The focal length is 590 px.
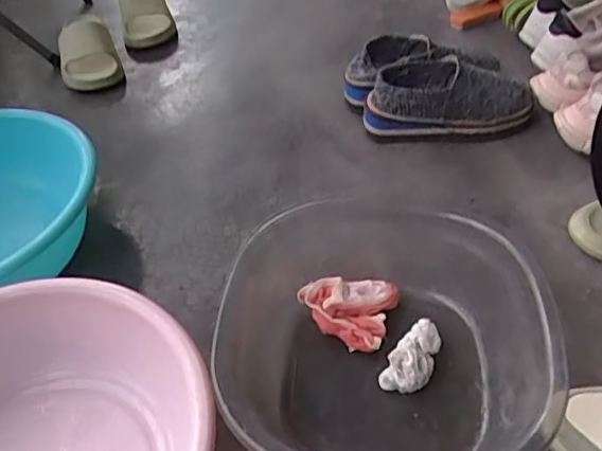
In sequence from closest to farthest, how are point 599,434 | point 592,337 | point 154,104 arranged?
point 599,434
point 592,337
point 154,104

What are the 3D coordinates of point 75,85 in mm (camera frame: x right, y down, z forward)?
(-369, -230, 971)

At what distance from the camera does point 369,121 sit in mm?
859

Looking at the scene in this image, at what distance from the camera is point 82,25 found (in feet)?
3.25

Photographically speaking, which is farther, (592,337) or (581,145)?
(581,145)

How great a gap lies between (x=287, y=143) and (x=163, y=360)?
1.403 ft

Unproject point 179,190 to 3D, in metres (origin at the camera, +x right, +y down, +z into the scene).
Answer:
(-0.164, -0.048, 0.799)

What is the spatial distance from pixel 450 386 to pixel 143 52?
80.8 centimetres

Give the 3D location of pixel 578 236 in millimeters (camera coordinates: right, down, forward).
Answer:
(322, 13, 687)

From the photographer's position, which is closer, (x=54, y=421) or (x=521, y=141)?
(x=54, y=421)

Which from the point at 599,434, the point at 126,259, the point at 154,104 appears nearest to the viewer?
the point at 599,434

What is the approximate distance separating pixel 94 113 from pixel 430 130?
539 millimetres

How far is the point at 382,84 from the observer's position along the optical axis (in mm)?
827

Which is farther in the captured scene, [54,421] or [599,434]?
[54,421]

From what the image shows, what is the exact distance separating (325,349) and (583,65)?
543 mm

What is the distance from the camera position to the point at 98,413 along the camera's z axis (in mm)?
579

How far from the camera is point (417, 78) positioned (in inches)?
34.13

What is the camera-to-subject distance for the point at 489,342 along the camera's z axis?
565 mm

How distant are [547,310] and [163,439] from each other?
36.5cm

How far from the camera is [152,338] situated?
55.6cm

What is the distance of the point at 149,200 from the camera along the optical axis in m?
0.79

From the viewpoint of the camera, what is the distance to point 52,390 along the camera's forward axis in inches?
23.13

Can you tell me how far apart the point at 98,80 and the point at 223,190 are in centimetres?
35.4
